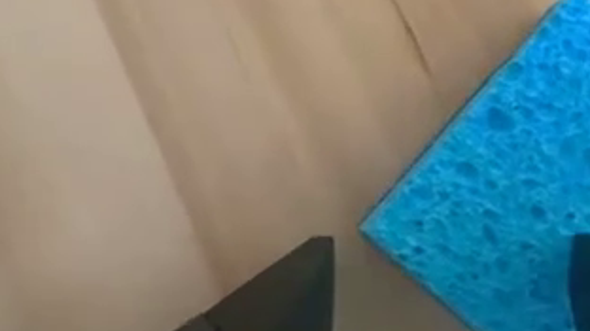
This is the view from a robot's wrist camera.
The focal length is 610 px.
In camera coordinates, point (362, 133) has a depth of 121 mm.
The distance between the lens and point (273, 191) is 120 mm.
The distance between the lens and point (458, 311) is 103 mm.
In camera coordinates, point (108, 27) has a depth of 123 mm.
Straight-line distance, point (458, 311) to point (273, 191): 41 mm.
